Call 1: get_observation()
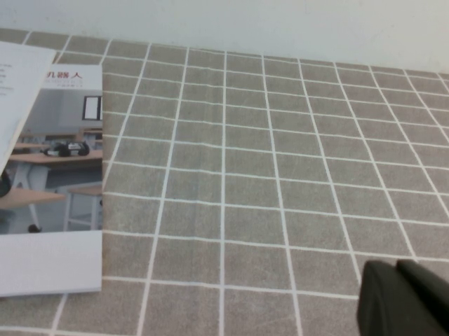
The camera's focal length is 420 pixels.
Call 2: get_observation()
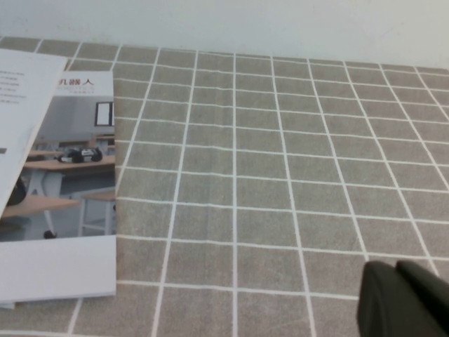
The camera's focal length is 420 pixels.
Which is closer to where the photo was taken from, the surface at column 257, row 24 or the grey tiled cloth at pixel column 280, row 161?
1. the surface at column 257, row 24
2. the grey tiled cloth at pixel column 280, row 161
2

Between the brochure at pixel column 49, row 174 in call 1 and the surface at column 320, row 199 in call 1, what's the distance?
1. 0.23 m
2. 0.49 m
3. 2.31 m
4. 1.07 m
1

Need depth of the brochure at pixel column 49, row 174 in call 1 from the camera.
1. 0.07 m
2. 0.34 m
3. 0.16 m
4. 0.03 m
2

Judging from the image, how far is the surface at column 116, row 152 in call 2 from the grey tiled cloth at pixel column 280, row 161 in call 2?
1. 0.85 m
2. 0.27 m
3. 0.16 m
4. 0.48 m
3

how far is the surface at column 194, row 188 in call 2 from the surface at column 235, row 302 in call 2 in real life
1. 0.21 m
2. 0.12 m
2

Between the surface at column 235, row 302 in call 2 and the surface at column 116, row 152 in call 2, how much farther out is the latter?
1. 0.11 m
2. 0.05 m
1

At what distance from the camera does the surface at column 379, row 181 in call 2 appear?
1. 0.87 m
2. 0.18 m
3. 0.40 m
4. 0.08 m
3

